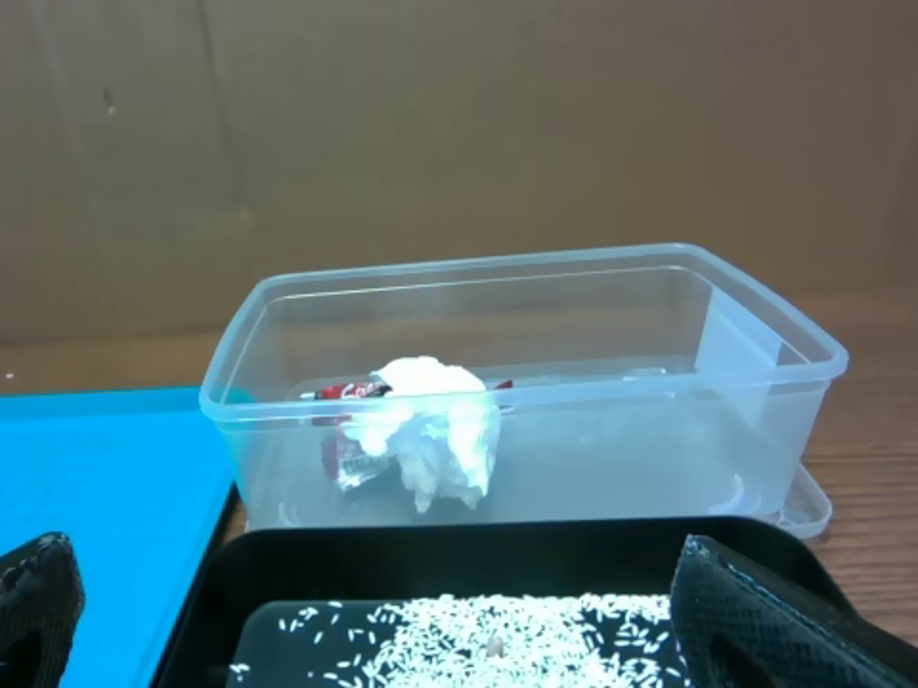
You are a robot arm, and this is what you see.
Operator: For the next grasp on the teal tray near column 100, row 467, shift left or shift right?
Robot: For alignment with the teal tray near column 100, row 467, the direction of travel is left.
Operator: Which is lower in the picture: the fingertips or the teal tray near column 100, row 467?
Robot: In the picture, the fingertips appear lower than the teal tray near column 100, row 467.
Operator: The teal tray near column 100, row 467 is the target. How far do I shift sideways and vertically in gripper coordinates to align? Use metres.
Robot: In gripper coordinates, pointing the fingers straight at the teal tray near column 100, row 467 calls for a shift of 0.198m to the left and 0.195m down.
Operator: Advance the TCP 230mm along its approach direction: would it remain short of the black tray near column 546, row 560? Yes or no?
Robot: No
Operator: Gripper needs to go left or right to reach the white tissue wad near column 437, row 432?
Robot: To reach the white tissue wad near column 437, row 432, the hand has to go right.
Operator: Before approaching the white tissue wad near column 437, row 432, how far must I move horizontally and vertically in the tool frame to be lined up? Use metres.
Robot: The alignment correction needed for the white tissue wad near column 437, row 432 in the tool frame is 0.029m to the right and 0.091m down.
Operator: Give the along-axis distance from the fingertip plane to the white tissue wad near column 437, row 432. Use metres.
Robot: The axial distance from the jaws to the white tissue wad near column 437, row 432 is 0.180m.
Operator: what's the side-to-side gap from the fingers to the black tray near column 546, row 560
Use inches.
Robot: The off-center distance of the black tray near column 546, row 560 from the gripper centerline is 3.2in to the right.
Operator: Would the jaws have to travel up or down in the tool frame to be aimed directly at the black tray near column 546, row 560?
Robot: In gripper coordinates, the vertical direction toward the black tray near column 546, row 560 is down.
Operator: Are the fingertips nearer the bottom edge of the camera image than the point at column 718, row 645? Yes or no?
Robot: No.
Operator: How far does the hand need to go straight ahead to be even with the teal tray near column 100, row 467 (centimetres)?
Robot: The remaining forward travel before the fingers are even with the teal tray near column 100, row 467 is 29.3cm.
